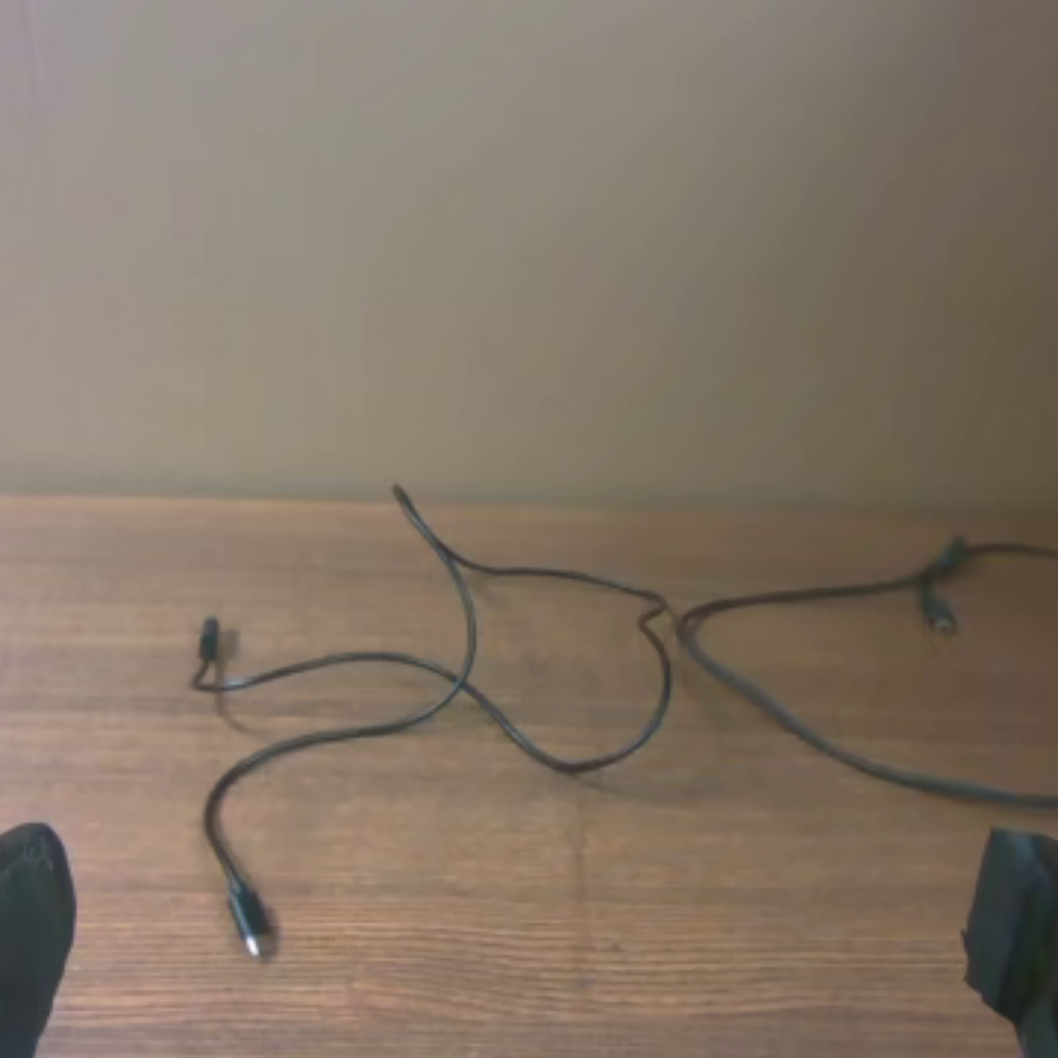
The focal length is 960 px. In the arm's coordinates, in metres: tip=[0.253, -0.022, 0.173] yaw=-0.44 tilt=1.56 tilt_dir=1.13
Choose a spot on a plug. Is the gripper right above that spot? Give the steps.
Plug: at (242, 900)
Going straight down, the gripper lands: below the picture
Error right in the picture ~ -0.089 m
Error up in the picture ~ 0.165 m
Picture right, in the arm's axes = (cos(yaw), sin(yaw)) = (cos(-0.44), sin(-0.44)) = (0.905, -0.426)
Picture up, in the arm's axes = (-sin(yaw), cos(yaw)) = (0.426, 0.905)
Move = error right * picture right + error up * picture up = -0.089 * (0.905, -0.426) + 0.165 * (0.426, 0.905) = (-0.010, 0.187) m
Goal = tip + move = (0.253, -0.022) + (-0.010, 0.187) = (0.243, 0.165) m
Length of the move = sqrt((-0.010)**2 + 0.187**2) = 0.187 m
Lined up (within 0.02 m)? 0.187 >= 0.02, so no
